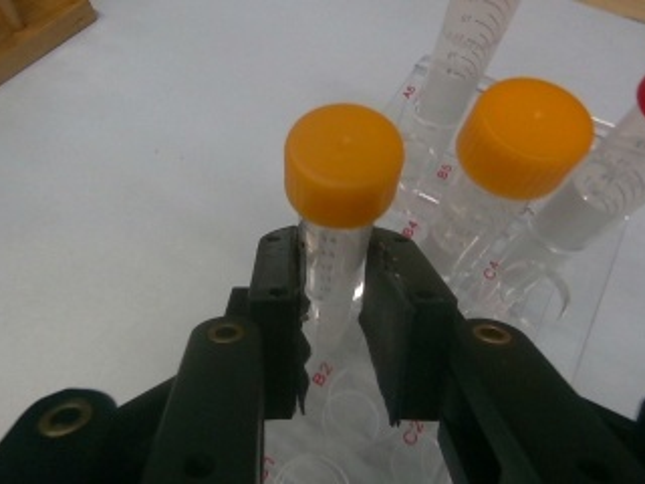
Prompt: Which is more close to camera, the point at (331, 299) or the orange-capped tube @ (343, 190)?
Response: The orange-capped tube @ (343, 190).

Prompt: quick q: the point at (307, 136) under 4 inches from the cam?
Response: Yes.

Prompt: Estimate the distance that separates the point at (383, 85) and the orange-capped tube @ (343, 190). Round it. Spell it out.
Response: Eight inches.

